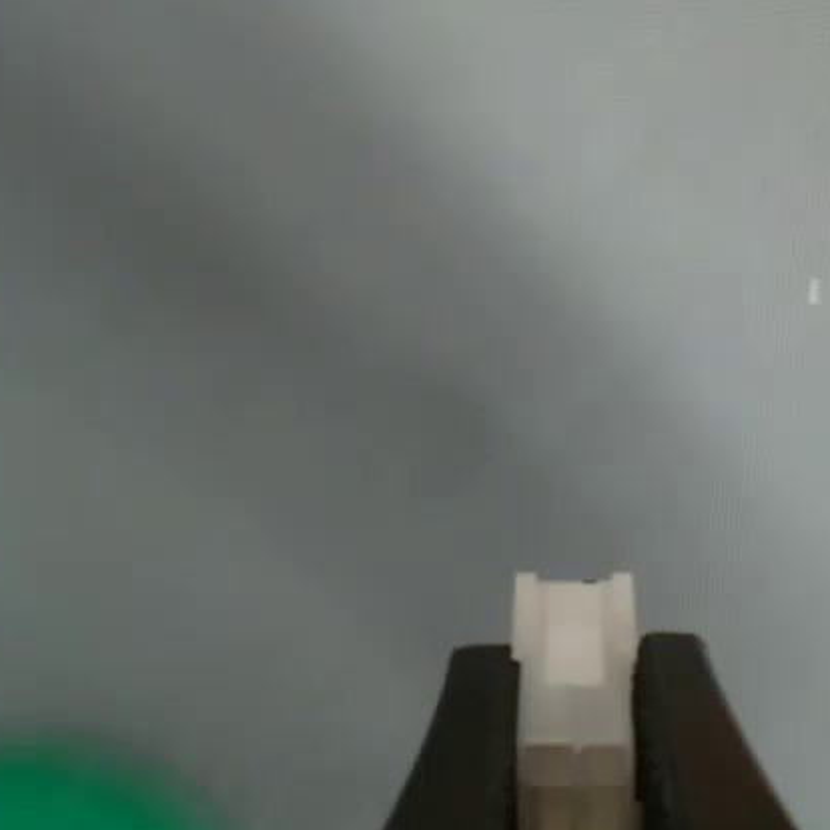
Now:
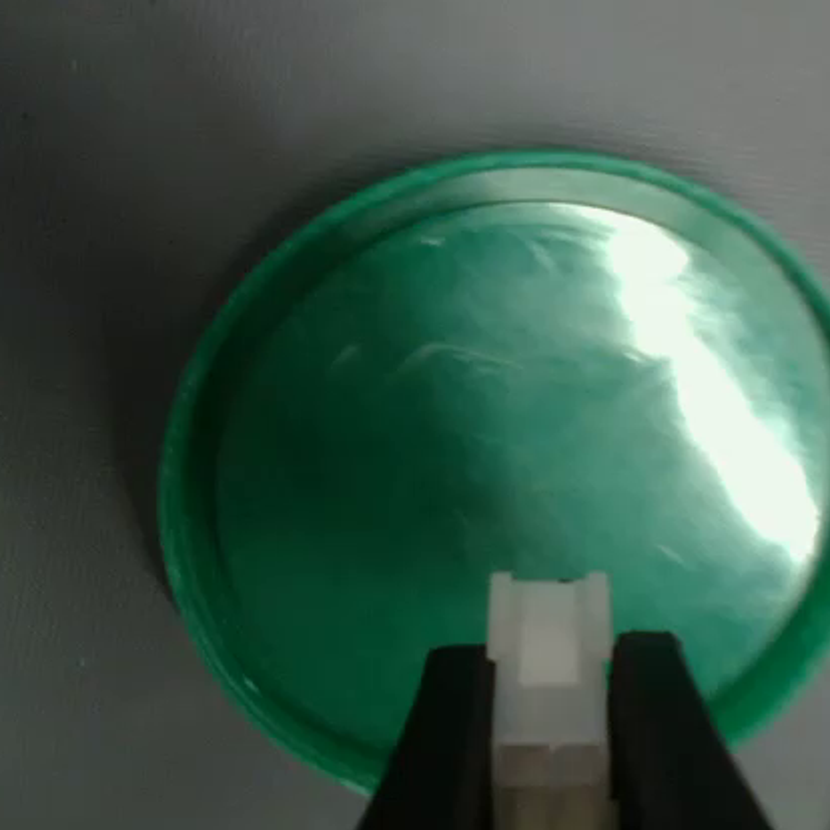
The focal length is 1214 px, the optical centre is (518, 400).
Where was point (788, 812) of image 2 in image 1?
out of view
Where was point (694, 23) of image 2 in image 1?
[30, 688]
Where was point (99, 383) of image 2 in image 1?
out of view
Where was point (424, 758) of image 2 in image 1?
on the gripper
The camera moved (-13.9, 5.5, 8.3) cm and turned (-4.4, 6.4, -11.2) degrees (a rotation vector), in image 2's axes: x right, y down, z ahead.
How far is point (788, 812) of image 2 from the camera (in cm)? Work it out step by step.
Match in image 1: out of view, so can't triangulate
Depth: about 16.8 cm
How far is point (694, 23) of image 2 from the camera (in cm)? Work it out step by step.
Match in image 1: (30, 688)
Lens distortion: small
Without the rotation = (30, 688) rotated by (4.4, -6.4, 11.2) degrees = (-168, 487)
Disparity in x = -168 - 694 = -862 px
Pixels from centre = -168 - 518 = -686 px
Depth = (focal length * move right - pixels from centre * move ahead) / disparity = (1214 * (-13.9) - (-686) * 8.3) / (-862) = (-16874.6 - (-5693.8)) / (-862) = -11180.8 / (-862) = 13.0 cm
